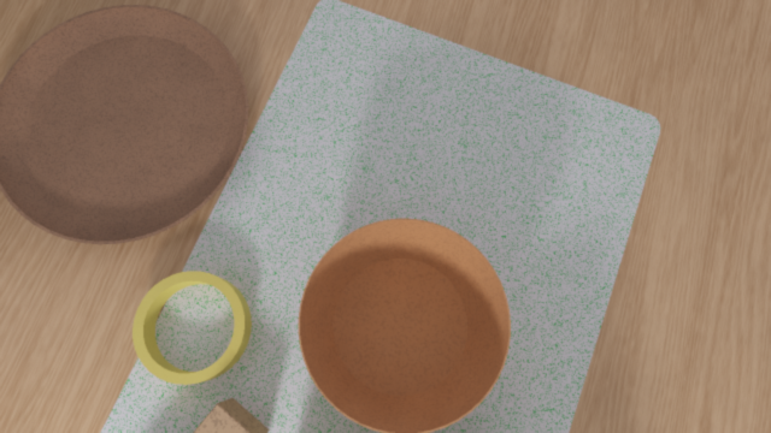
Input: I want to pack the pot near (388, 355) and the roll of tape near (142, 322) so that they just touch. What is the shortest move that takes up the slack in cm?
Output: 6.0 centimeters
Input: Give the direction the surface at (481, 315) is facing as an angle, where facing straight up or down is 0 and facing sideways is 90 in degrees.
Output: 72°
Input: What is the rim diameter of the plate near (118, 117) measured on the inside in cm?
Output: 23.3 centimeters
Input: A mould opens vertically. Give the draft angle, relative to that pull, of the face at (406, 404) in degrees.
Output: 22°
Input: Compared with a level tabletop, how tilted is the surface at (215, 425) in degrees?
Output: 0°
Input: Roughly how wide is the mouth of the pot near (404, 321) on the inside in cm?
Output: 15.3 centimeters
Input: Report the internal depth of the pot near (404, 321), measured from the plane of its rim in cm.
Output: 8.1 centimeters
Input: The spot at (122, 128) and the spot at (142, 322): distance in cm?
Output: 19.0 centimeters
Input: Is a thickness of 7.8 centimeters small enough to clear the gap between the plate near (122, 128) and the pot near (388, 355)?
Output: Yep
